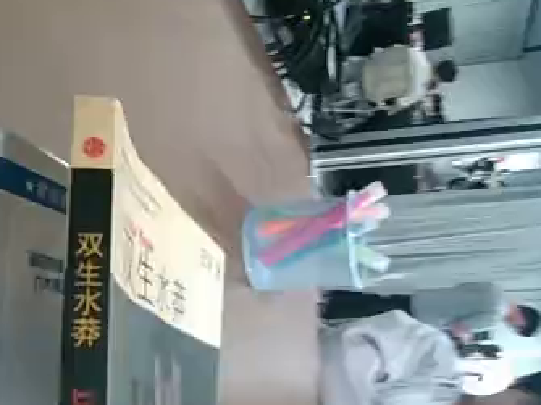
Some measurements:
- Do you have the person in sight? (yes/no)
= Yes.
